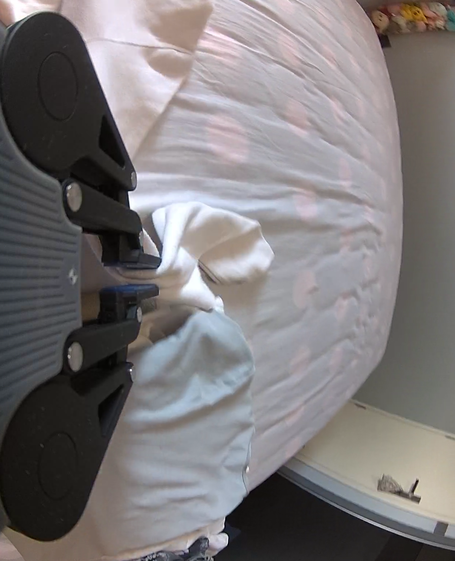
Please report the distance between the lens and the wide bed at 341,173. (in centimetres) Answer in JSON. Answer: {"answer_cm": 50.6}
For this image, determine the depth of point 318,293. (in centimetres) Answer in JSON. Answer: {"answer_cm": 50.4}
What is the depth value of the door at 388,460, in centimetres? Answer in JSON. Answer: {"answer_cm": 131.5}
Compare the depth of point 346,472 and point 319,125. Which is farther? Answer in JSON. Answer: {"answer": "point 346,472"}
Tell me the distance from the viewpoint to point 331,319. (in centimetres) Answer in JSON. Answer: {"answer_cm": 56.8}
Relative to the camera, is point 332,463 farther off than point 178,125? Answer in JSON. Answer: {"answer": true}
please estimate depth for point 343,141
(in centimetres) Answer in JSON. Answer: {"answer_cm": 50.0}
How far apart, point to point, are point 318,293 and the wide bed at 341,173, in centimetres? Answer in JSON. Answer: {"answer_cm": 25.6}
